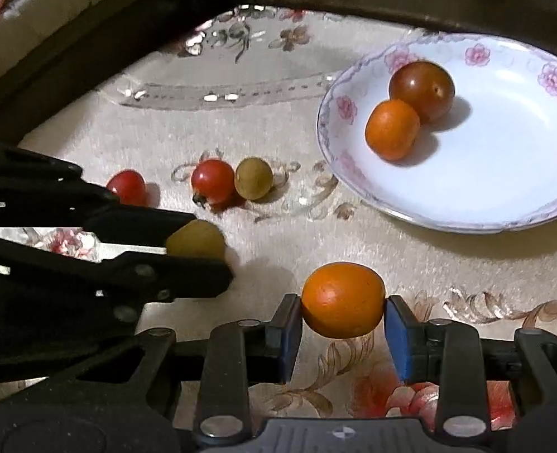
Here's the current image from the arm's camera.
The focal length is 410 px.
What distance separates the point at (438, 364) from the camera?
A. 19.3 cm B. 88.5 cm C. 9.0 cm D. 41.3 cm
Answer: C.
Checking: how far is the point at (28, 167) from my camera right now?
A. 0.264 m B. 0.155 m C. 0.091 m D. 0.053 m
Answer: B.
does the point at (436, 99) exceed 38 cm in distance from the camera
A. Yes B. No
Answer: B.
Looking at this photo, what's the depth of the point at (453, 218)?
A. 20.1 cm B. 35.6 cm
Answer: A.
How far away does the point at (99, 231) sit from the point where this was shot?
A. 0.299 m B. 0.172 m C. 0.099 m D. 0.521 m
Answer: B.
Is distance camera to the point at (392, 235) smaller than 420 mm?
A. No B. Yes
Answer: B.
